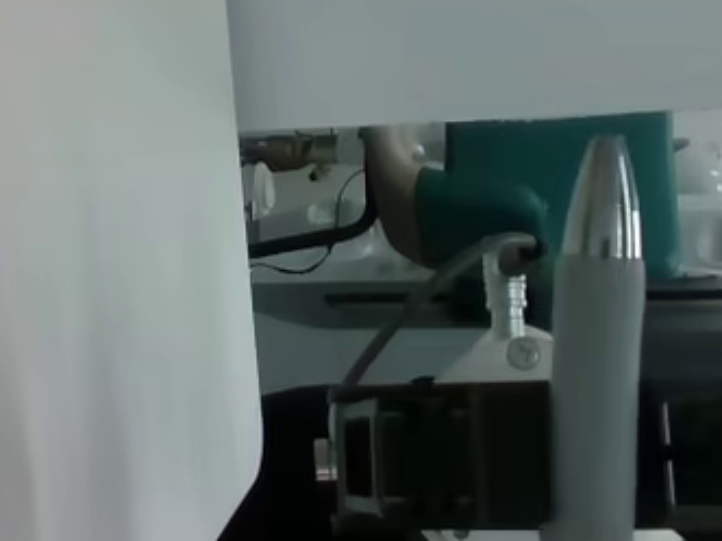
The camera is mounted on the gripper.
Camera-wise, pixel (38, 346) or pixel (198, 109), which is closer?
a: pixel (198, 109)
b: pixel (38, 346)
b
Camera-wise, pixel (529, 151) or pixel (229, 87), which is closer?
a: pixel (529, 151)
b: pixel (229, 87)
b
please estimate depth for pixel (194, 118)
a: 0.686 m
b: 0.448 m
a
